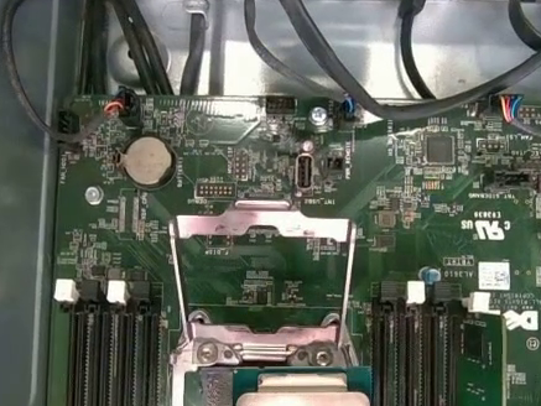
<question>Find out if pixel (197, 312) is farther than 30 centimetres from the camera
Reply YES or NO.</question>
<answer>NO</answer>
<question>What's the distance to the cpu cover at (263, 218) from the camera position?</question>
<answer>Approximately 20.4 centimetres</answer>
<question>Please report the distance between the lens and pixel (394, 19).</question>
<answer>Approximately 23.2 centimetres</answer>
